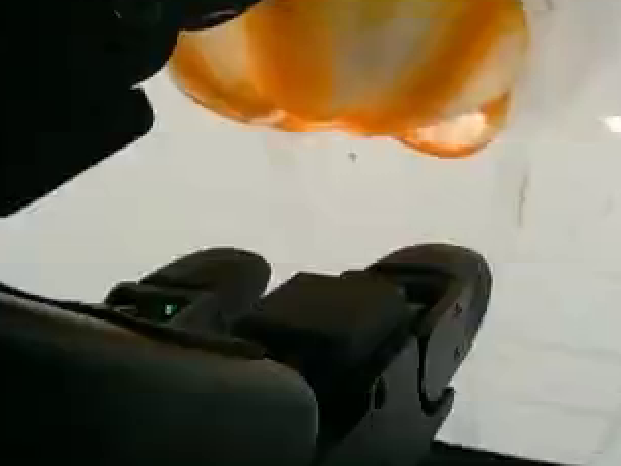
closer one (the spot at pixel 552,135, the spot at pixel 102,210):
The spot at pixel 552,135.
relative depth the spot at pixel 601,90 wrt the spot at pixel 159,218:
-0.149 m.
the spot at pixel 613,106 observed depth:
0.235 m.
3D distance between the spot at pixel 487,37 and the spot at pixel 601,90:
0.054 m.
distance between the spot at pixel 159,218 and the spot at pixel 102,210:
0.031 m.
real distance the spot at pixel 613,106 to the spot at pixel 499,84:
0.049 m.
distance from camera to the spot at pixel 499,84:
0.208 m.
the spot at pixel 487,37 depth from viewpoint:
0.196 m.
